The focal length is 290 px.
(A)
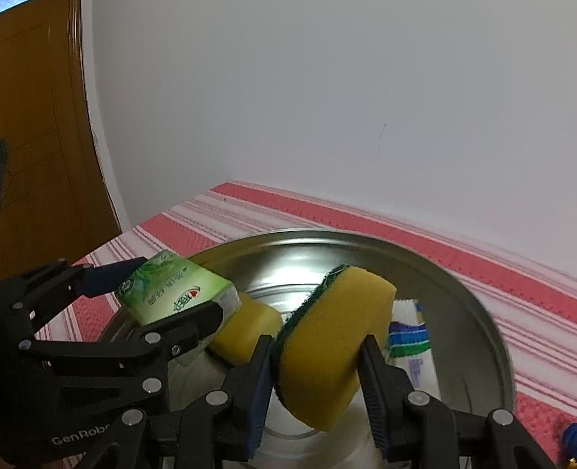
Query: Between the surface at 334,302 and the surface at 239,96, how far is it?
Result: Looks like 51 centimetres.
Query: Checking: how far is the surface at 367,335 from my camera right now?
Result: I'd estimate 11 centimetres.
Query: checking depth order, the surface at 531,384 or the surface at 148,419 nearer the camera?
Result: The surface at 148,419 is in front.
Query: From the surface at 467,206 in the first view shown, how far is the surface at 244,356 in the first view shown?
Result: I'd say 32 centimetres.
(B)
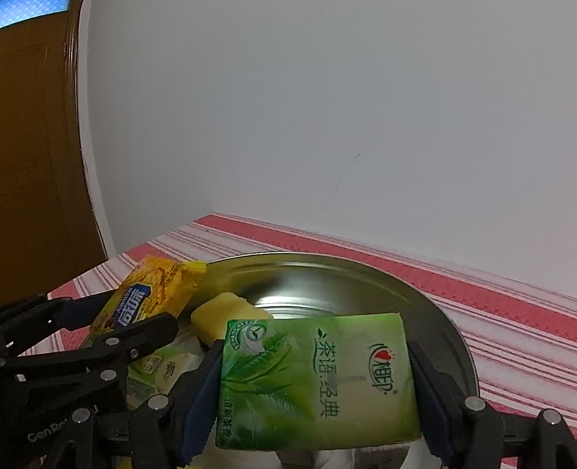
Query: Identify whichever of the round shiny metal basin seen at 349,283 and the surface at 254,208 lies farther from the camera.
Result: The more distant is the surface at 254,208.
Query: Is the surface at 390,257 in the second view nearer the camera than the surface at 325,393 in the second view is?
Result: no
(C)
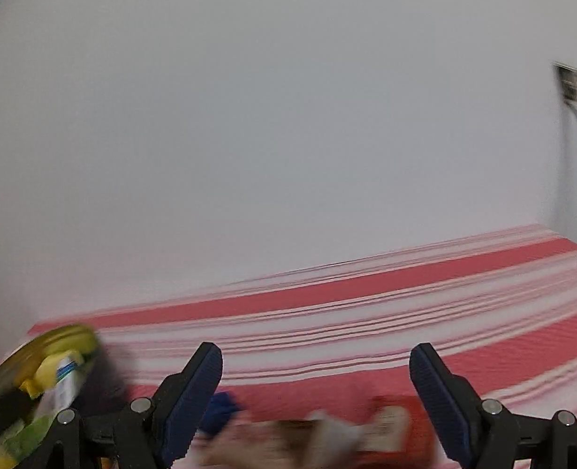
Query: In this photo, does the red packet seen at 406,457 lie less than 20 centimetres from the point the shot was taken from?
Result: yes
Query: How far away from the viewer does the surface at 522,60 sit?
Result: 28 centimetres or so.
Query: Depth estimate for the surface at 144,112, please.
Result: The depth is 35 centimetres.
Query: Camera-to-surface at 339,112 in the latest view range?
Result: Somewhere near 34 centimetres.
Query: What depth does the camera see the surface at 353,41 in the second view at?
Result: It's 32 centimetres away.
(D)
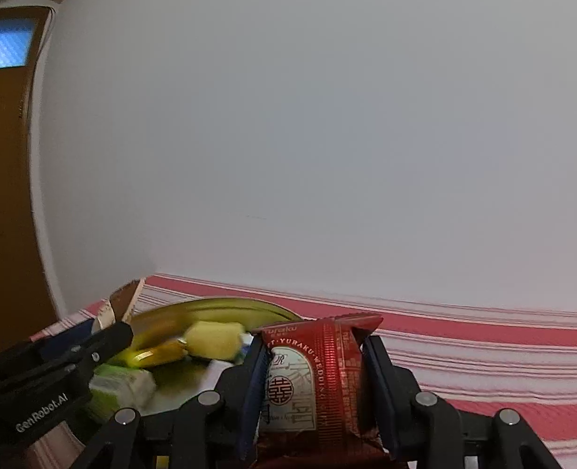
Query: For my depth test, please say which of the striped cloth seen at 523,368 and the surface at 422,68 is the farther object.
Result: The surface at 422,68 is further.
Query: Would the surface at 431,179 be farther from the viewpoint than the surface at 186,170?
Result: no
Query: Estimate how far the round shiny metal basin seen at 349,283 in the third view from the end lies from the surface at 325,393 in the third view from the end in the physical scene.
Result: Close to 17 centimetres.
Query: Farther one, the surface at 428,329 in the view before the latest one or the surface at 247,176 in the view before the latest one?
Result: The surface at 247,176 in the view before the latest one is more distant.
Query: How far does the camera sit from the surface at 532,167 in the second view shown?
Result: Depth: 24 centimetres.
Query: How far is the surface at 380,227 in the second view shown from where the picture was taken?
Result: The depth is 41 centimetres.
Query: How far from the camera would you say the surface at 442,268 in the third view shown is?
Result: Looks like 30 centimetres.
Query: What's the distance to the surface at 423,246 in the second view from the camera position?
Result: Looks like 37 centimetres.
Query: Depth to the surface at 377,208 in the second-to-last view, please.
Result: Estimated at 38 centimetres.
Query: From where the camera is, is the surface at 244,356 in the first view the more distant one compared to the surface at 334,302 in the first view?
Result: yes
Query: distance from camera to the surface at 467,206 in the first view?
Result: Somewhere near 33 centimetres.
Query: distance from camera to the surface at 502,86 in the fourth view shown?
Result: Estimated at 27 centimetres.
